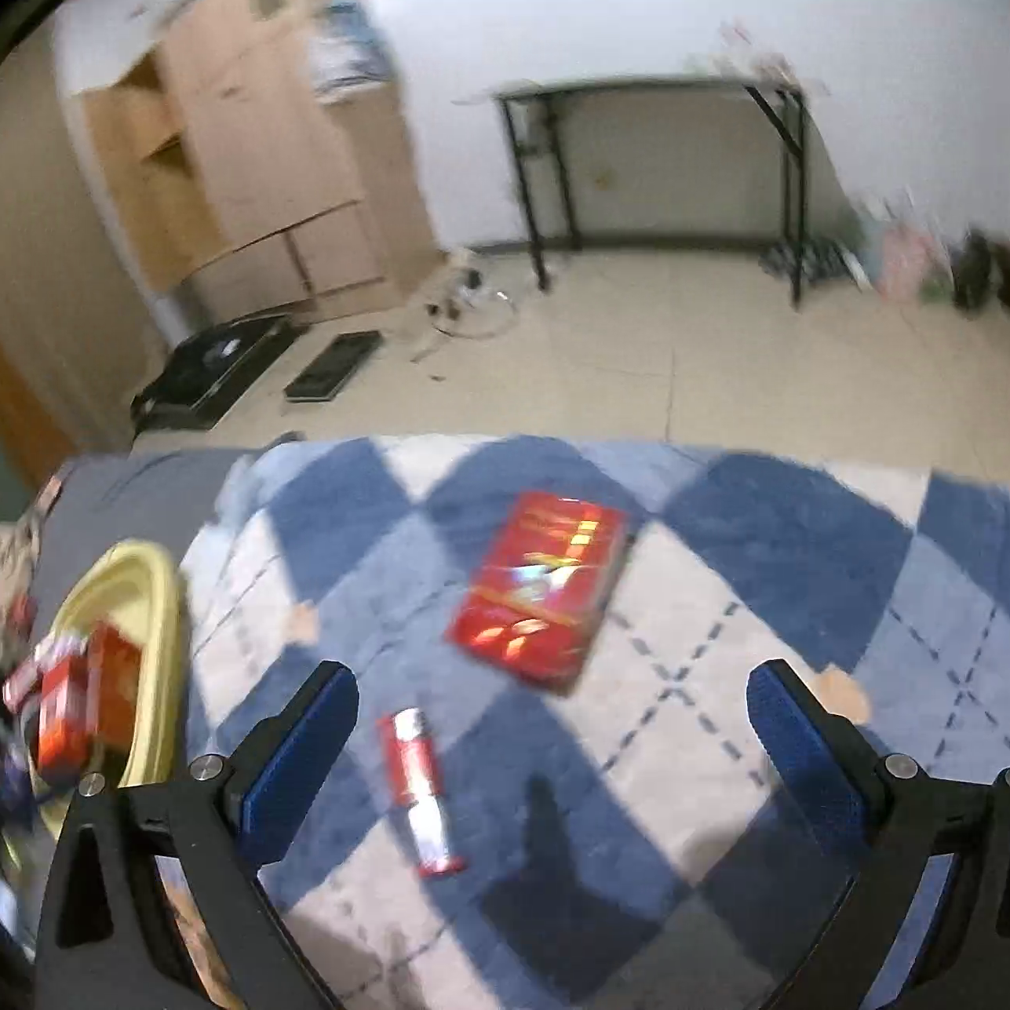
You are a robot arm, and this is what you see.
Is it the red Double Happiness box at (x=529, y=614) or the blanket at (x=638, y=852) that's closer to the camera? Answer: blanket
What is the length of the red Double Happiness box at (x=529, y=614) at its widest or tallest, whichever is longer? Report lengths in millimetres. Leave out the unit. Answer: 90
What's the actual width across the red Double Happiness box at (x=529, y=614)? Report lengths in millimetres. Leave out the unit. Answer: 63
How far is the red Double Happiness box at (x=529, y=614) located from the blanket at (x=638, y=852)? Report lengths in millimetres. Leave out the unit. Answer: 117
